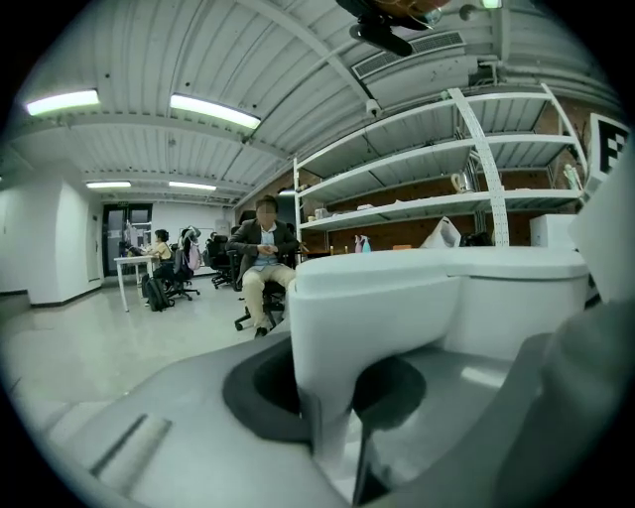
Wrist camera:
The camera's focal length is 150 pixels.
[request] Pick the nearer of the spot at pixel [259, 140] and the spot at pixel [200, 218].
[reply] The spot at pixel [259, 140] sits closer.
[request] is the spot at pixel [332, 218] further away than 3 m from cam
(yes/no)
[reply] no
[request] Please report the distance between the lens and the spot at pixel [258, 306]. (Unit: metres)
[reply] Depth: 1.00 m.
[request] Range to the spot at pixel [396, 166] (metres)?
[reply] The camera is 1.11 m from the spot at pixel [396, 166].
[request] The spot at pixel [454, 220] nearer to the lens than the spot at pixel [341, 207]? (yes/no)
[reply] yes
